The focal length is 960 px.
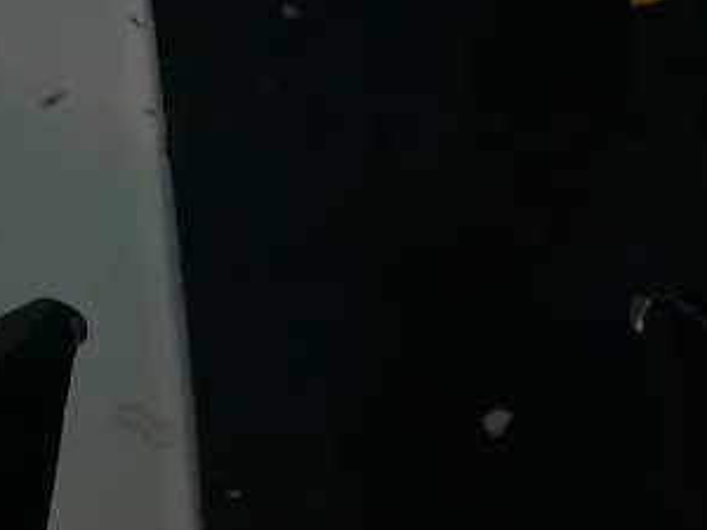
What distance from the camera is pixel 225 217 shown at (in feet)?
2.25

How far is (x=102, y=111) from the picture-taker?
65.9 centimetres

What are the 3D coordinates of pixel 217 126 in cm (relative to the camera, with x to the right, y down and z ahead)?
(-9.2, -9.5, 64.5)

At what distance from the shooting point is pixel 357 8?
0.58 metres

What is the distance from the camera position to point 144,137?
664 millimetres

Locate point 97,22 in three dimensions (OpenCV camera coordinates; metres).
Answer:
(-0.170, -0.161, 0.621)

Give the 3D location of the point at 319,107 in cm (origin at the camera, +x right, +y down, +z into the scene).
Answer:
(-2.2, -10.3, 62.0)

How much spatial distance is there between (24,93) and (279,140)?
0.19m

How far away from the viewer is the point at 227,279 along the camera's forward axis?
714 millimetres

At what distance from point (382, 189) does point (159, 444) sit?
1.087 ft

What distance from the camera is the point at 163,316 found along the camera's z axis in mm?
749

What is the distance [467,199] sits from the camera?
2.072 ft

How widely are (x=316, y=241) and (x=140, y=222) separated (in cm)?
13.6

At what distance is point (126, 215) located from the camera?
704mm

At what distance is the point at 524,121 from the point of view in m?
0.59
